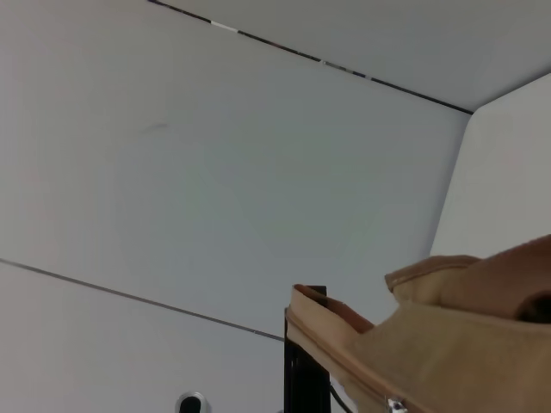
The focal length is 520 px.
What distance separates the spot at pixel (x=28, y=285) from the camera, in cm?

68.2 centimeters

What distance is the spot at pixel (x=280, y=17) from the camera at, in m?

0.659 meters

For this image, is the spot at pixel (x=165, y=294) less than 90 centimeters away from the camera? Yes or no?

yes

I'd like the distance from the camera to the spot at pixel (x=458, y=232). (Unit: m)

0.687 meters

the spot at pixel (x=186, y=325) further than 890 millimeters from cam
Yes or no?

no

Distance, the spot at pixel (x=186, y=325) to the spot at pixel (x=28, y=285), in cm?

20.9 centimeters

